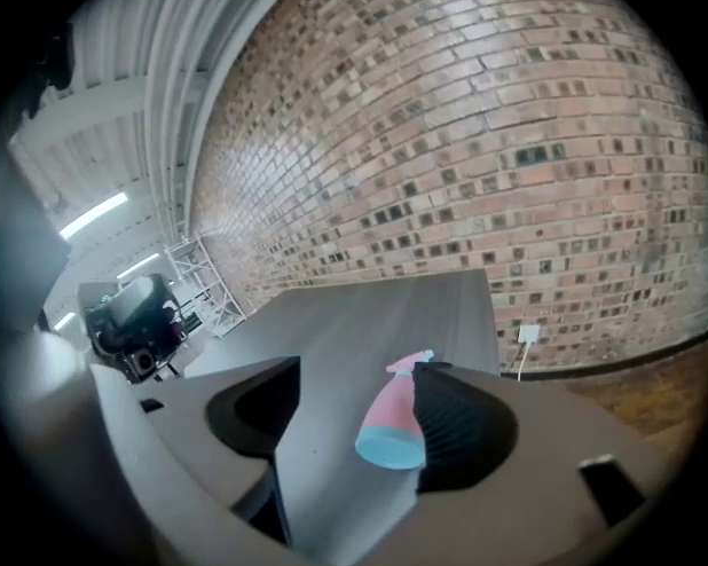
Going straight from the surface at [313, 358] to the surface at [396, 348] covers 23.2 centimeters.
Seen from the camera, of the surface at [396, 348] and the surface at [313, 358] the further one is the surface at [313, 358].
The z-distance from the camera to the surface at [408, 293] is 54.5 centimeters.
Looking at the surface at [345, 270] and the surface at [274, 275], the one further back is the surface at [274, 275].
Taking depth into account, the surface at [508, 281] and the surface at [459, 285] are 25.9 centimeters apart.
